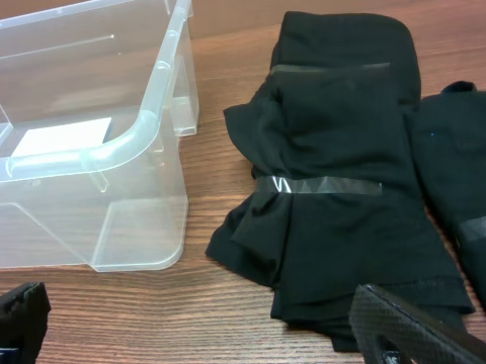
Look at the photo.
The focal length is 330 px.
Is the black cloth located at <469, 124> on the gripper's right or left side? -> right
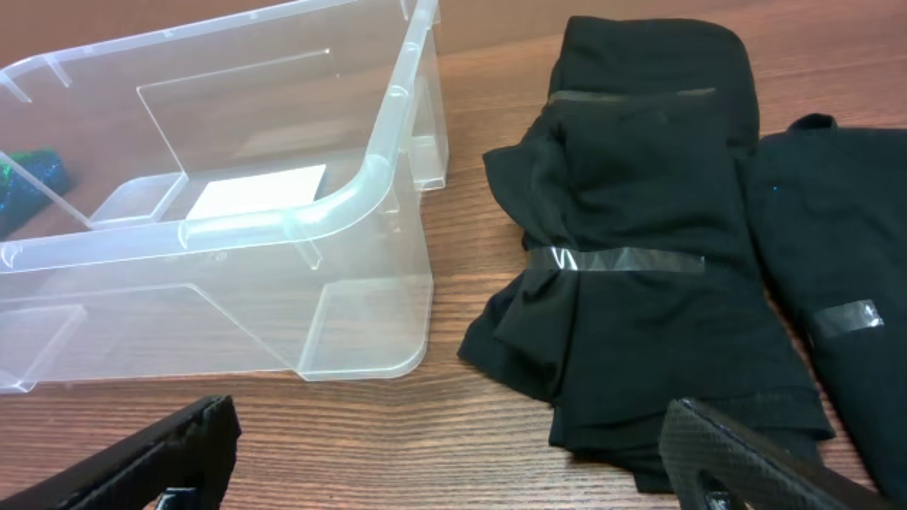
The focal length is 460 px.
Is the black cloth located at <824, 179> on the gripper's right or left side? -> right
